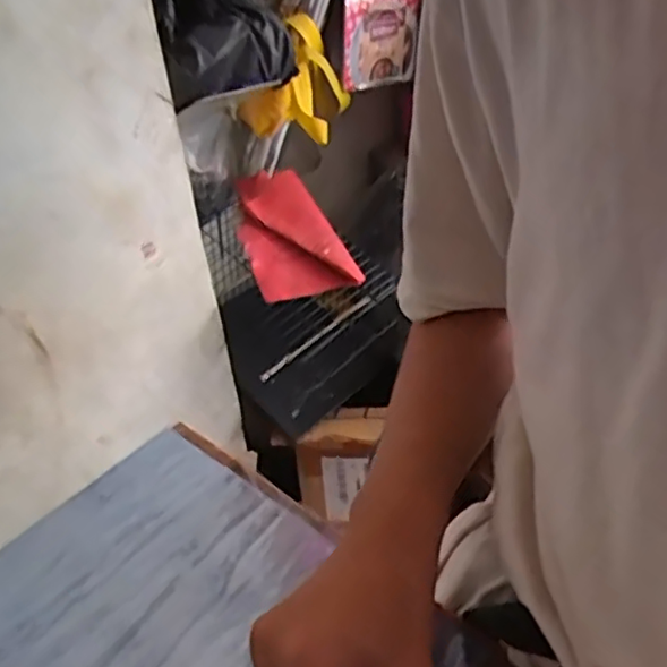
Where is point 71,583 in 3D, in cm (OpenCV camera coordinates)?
(-16.0, 15.3, 44.3)

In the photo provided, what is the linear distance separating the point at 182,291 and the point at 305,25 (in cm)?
36.9

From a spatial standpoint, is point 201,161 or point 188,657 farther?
point 201,161

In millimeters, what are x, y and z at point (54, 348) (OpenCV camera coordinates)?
(-266, 14, 689)

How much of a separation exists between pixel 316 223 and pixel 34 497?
0.433 meters

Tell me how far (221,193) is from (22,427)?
36.6cm

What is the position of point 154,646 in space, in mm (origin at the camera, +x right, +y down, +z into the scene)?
(-101, 176, 409)

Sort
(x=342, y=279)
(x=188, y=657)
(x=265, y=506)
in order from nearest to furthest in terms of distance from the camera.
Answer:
(x=188, y=657) < (x=265, y=506) < (x=342, y=279)

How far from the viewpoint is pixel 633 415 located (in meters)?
0.238

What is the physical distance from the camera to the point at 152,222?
697 mm

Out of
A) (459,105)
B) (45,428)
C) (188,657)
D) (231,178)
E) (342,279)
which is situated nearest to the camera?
(459,105)

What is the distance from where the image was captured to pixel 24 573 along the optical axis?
449mm

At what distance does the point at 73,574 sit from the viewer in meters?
0.448

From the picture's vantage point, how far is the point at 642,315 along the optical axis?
0.732 feet

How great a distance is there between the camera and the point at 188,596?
0.432 meters

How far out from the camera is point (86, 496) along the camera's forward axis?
0.489 meters

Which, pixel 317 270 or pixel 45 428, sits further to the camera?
pixel 317 270

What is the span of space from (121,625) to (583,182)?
353 mm

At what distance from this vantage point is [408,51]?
964mm

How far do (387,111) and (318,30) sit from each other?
0.329 meters

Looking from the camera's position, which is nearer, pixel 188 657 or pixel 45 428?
pixel 188 657

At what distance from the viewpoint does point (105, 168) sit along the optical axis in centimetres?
64.2

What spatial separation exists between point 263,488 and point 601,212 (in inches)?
13.20
